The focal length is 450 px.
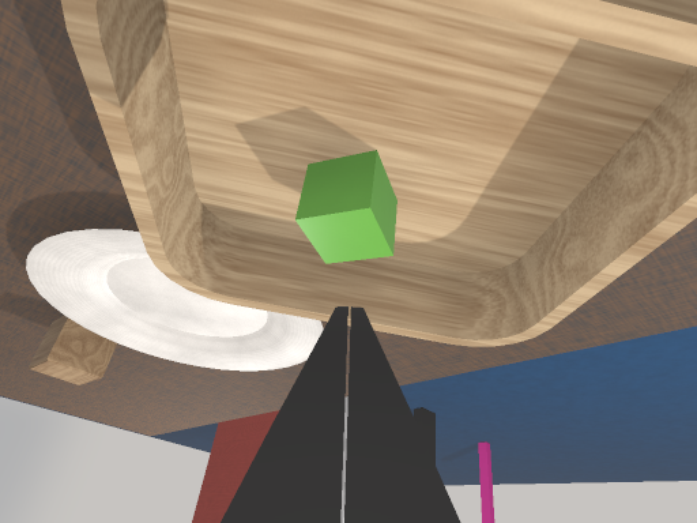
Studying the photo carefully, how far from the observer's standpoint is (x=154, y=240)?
0.171m

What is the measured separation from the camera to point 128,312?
12.42 inches

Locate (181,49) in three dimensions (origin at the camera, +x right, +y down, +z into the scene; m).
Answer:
(-0.054, -0.069, 0.145)

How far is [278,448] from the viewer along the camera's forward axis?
87mm

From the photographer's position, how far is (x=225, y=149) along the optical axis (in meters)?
0.179

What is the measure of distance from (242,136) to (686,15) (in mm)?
137

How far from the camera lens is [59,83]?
16.6 cm

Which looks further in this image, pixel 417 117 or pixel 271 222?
pixel 271 222

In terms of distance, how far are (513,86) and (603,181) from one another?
0.172ft

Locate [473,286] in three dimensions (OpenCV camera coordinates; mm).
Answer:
(63, 13, 226)

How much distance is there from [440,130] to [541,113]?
3.3 cm

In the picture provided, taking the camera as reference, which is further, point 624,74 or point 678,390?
point 678,390

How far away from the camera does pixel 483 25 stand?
0.128 metres

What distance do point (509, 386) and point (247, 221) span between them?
2.351 m

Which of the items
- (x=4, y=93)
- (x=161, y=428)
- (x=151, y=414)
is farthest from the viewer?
(x=161, y=428)

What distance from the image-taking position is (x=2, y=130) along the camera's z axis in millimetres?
189

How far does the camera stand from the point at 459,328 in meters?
0.213
